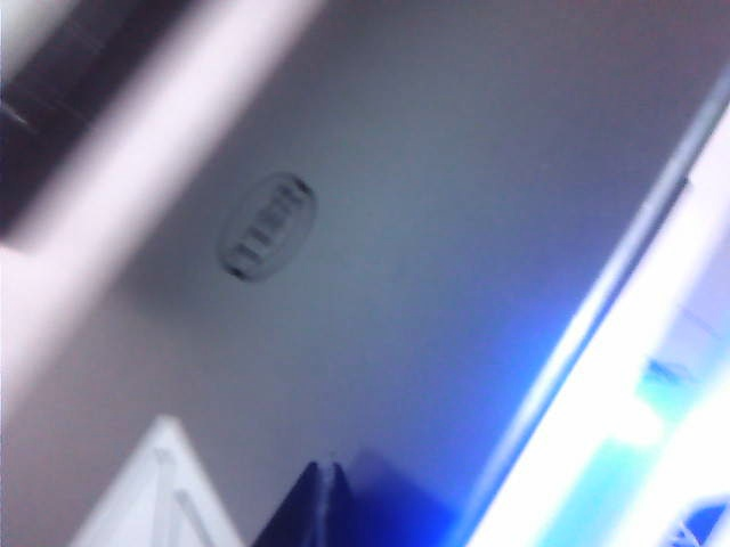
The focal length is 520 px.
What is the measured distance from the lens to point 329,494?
0.279ft

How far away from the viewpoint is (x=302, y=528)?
0.08m

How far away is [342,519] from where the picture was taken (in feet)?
0.26

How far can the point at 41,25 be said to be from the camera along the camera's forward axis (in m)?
0.22
